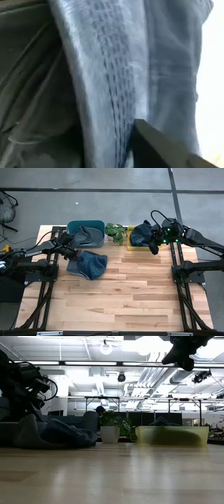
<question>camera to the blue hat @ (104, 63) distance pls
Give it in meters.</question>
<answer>0.095 m.</answer>
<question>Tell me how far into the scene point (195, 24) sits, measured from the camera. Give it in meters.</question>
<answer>0.145 m.</answer>
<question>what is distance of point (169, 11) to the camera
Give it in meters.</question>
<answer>0.138 m.</answer>
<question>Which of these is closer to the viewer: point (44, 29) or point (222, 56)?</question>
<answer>Point (44, 29).</answer>
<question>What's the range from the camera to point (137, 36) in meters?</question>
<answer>0.117 m.</answer>
